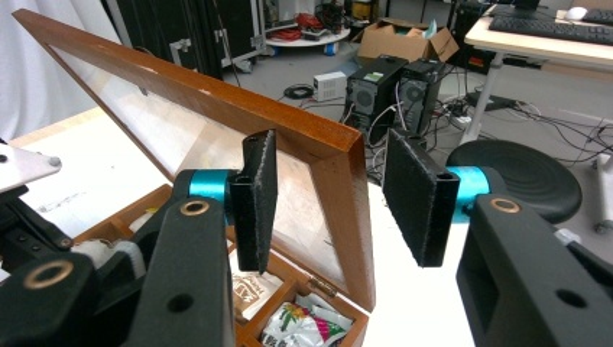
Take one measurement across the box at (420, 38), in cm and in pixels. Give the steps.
Physical size ≈ 68.1 cm
Edges: (362, 42), (453, 37)
Apparent size = √((453 - 362)² + (42 - 37)²) = 91 px
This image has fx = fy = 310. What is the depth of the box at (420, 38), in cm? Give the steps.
Distance = focal length × physical size / apparent size = 310 × 68.1 / 91 = 232.0 cm
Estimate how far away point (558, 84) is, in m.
1.30
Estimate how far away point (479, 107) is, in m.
1.50
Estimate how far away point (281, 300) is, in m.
0.24
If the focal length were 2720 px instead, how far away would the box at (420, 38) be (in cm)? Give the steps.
Distance = focal length × physical size / apparent size = 2720 × 68.1 / 91 = 2035.5 cm
